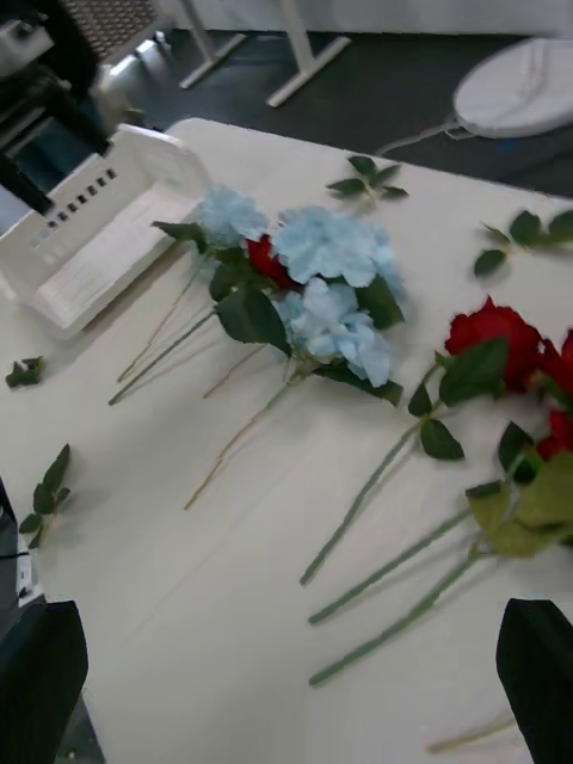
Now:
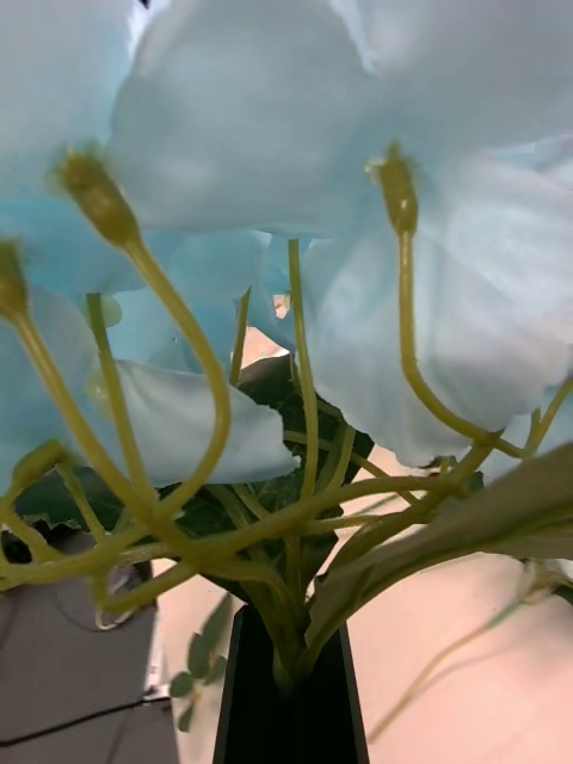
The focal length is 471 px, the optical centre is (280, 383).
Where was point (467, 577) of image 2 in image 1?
[252, 380]
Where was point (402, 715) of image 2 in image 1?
[208, 483]
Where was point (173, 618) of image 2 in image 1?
[15, 480]
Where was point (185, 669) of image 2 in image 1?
[32, 512]
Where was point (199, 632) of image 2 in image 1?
[41, 481]
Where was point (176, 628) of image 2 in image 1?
[18, 486]
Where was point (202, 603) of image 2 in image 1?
[40, 460]
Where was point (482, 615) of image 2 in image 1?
[262, 402]
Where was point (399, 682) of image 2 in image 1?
[205, 463]
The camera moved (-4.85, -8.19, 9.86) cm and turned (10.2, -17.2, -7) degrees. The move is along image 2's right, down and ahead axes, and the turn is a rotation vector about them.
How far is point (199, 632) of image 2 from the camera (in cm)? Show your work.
In image 1: (41, 481)
Lens distortion: small
Corrected for the turn = (41, 481) rotated by (-10.2, 17.2, 7) degrees = (179, 537)
Shift in y = 537 − 632 = -95 px
Pixels from centre = 537 − 383 = 154 px
Depth = (focal length × move down − pixels from centre × move ahead) / shift = (471 × (-8.19) − 154 × 9.86) / (-95) = (-3857.49 − 1518.44) / (-95) = -5375.93 / (-95) = 56.6 cm
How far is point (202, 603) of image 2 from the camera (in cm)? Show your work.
In image 1: (40, 460)
Lens distortion: small
Corrected for the turn = (40, 460) rotated by (-10.2, 17.2, 7) degrees = (181, 517)
Shift in y = 517 − 603 = -86 px
Pixels from centre = 517 − 383 = 134 px
Depth = (focal length × move down − pixels from centre × move ahead) / shift = (471 × (-8.19) − 134 × 9.86) / (-86) = (-3857.49 − 1321.24) / (-86) = -5178.73 / (-86) = 60.2 cm
